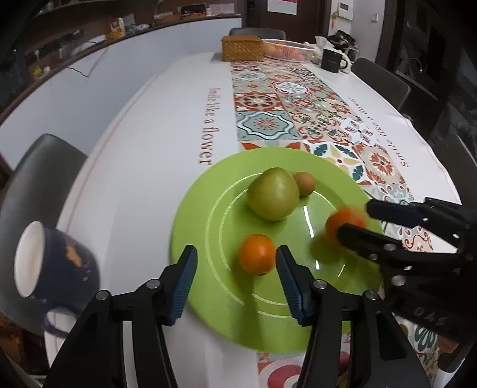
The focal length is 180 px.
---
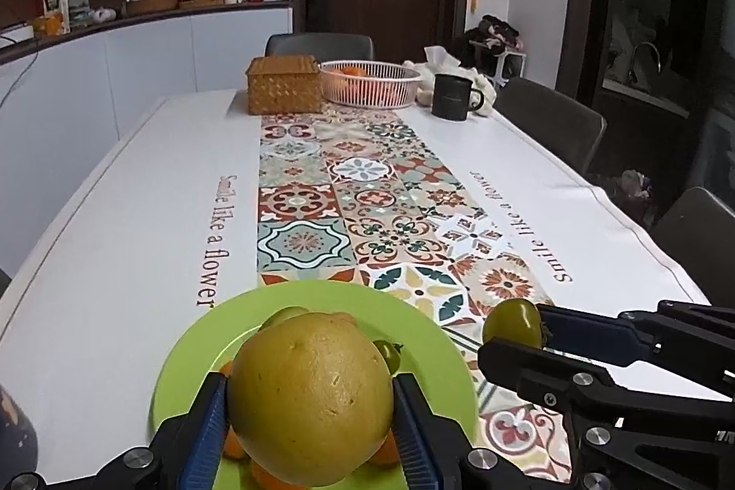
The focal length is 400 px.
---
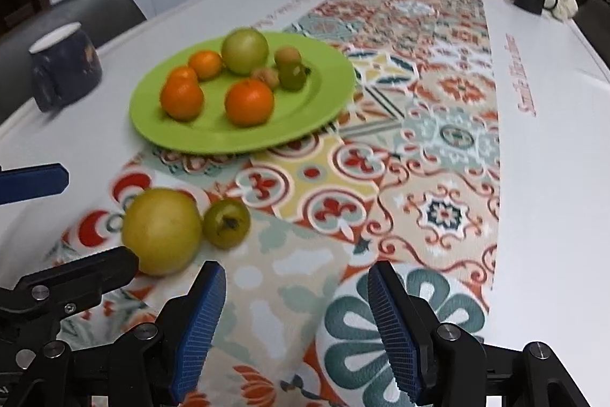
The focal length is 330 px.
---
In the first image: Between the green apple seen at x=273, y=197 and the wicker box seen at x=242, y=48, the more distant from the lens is the wicker box.
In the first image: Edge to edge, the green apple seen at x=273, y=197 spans 51mm.
